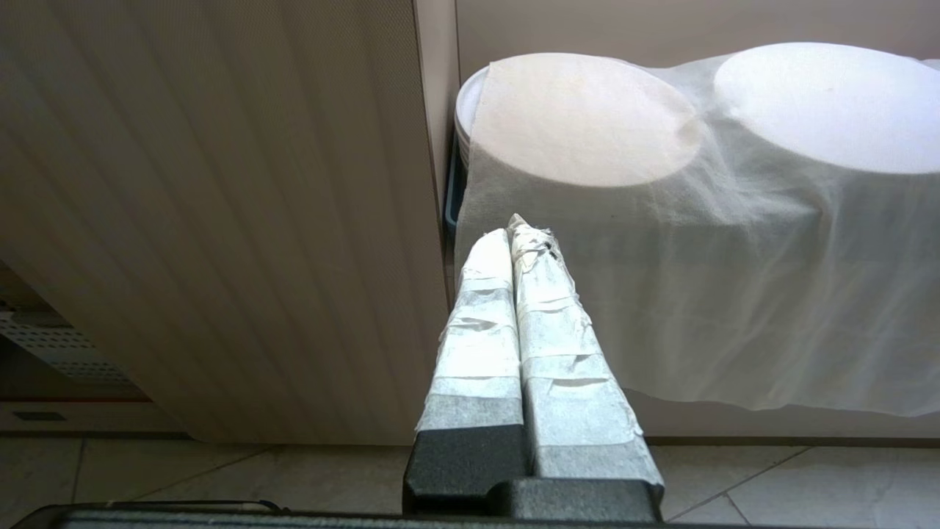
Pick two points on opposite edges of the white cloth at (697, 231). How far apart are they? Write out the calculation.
Physical span ≈ 37.3 cm
Edge pixels: (697, 62), (697, 400)
Span in pixels = 400 - 62 = 338 px
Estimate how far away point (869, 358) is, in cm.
48.9
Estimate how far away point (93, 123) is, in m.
0.33
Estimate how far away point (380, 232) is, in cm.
38.7
